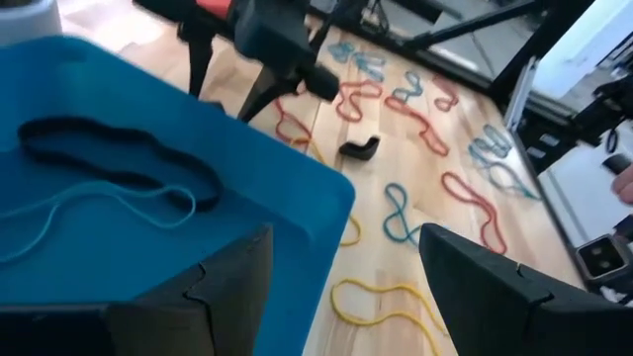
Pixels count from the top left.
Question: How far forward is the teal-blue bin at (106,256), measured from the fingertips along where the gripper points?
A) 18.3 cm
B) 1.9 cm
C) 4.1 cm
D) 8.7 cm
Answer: D

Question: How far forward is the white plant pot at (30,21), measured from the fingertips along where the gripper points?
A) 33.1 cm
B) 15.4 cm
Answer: B

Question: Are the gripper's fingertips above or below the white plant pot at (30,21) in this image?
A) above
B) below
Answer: B

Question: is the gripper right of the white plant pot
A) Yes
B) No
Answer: A

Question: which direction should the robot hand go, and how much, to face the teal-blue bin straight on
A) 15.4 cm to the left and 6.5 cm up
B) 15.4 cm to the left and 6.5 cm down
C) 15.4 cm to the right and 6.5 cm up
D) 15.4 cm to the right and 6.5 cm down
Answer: B

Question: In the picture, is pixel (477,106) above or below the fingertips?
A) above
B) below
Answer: A

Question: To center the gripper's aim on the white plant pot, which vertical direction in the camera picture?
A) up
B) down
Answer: A

